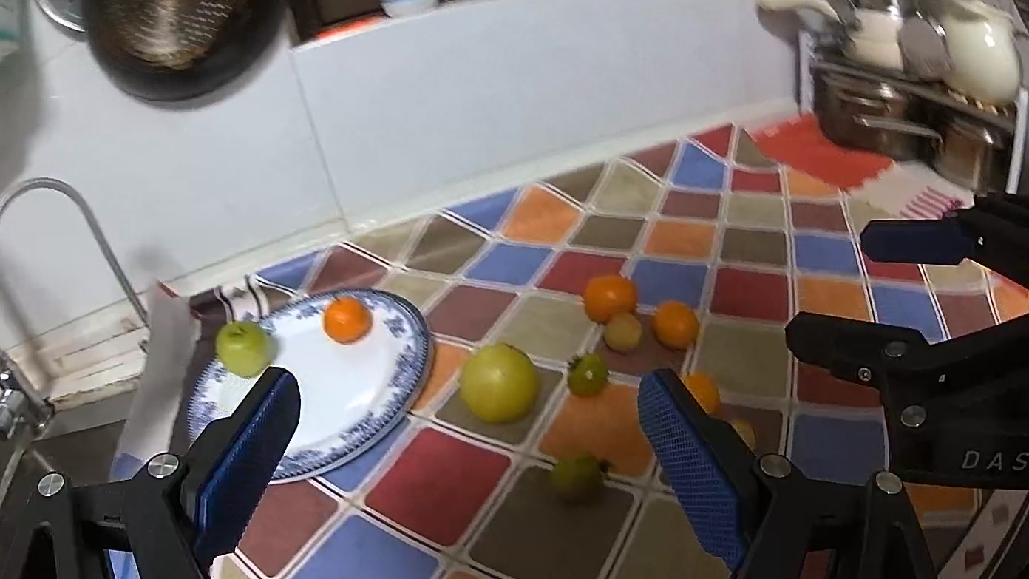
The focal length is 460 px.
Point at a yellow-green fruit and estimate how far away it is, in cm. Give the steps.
Location: (500, 380)
Edge pixels: (466, 404), (532, 364)
Apparent span = sqrt((532 - 466)^2 + (404 - 364)^2) = 77 px
Physical span ≈ 4.7 cm
Distance = focal length * physical span / apparent span = 460 * 4.7 / 77 = 28.1 cm
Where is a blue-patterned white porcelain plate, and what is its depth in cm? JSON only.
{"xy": [356, 390], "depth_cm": 32.5}
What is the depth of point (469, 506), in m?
0.226
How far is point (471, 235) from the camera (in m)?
0.481
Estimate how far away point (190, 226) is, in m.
0.428
